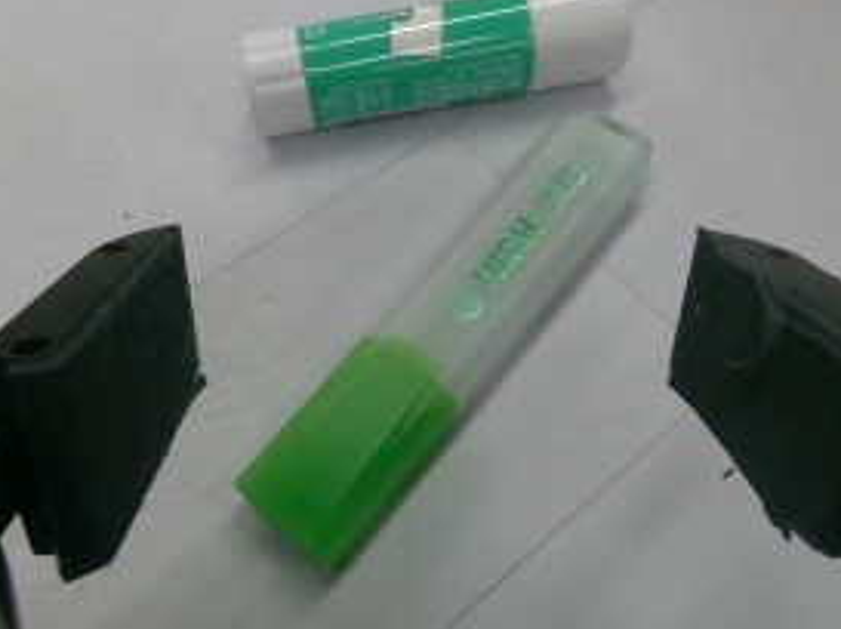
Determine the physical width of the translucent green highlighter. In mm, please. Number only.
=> 23
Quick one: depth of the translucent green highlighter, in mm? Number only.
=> 121
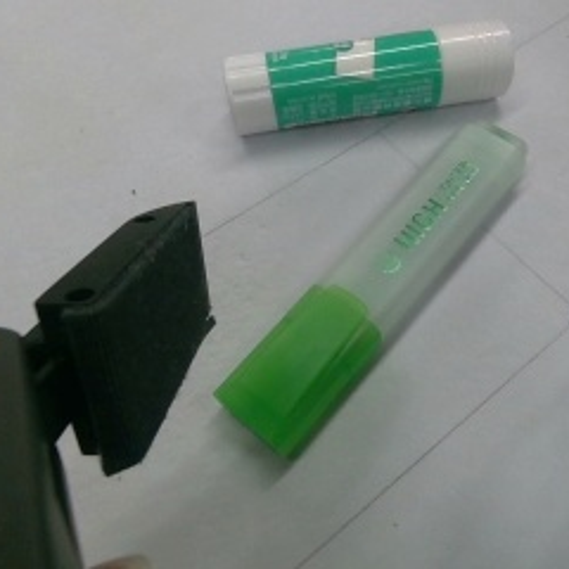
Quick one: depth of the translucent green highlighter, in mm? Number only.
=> 127
